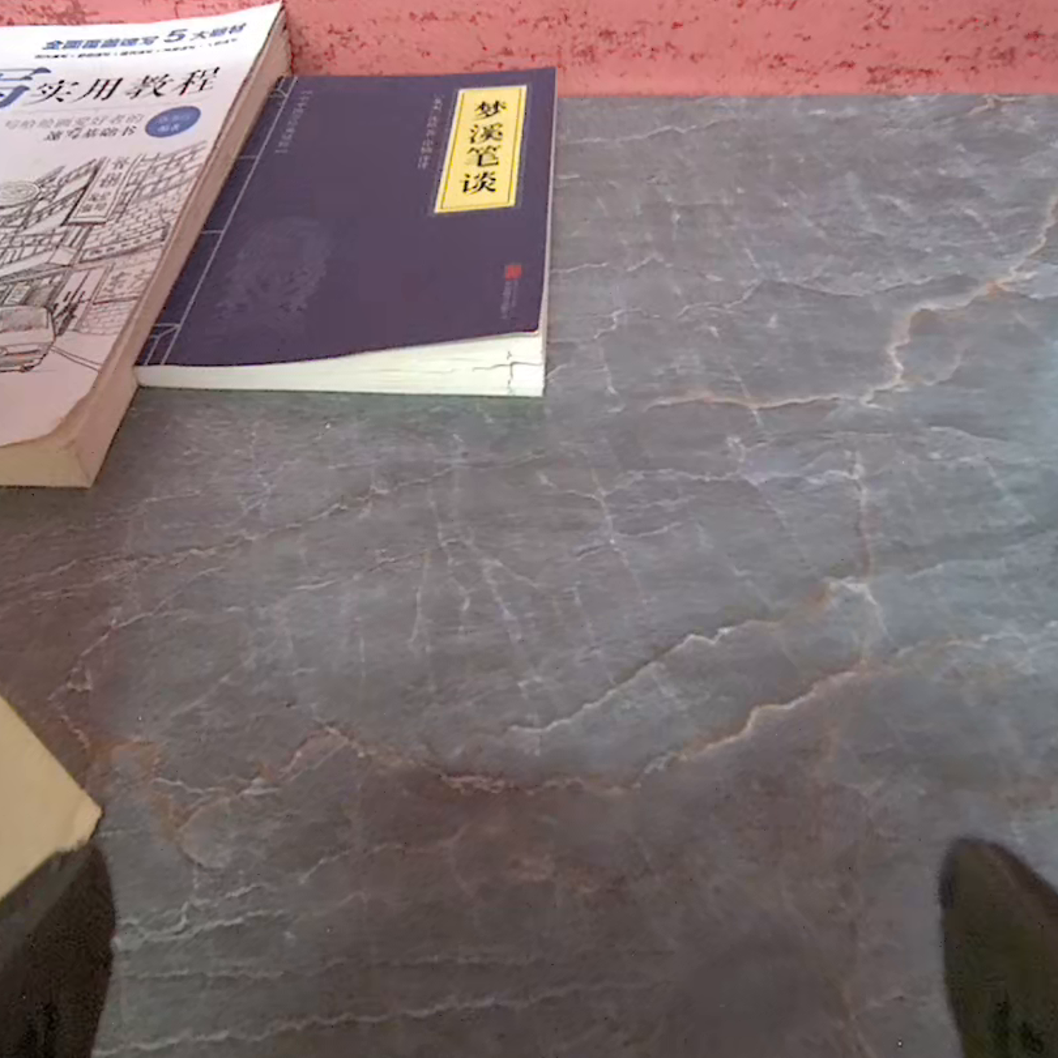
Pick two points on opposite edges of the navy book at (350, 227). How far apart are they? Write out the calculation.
Physical span ≈ 12.7 cm
Edges: (205, 224), (547, 232)
Span in pixels = √((547 - 205)² + (232 - 224)²) = 342 px
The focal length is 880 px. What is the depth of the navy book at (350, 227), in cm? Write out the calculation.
Distance from the camera = focal length × physical span / span in pixels = 880 × 12.7 / 342 = 32.7 cm
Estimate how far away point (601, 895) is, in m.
0.178
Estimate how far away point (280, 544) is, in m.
0.238
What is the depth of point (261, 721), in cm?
20.4
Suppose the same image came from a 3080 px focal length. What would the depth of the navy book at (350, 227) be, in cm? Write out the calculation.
Distance from the camera = focal length × physical span / span in pixels = 3080 × 12.7 / 342 = 114.4 cm
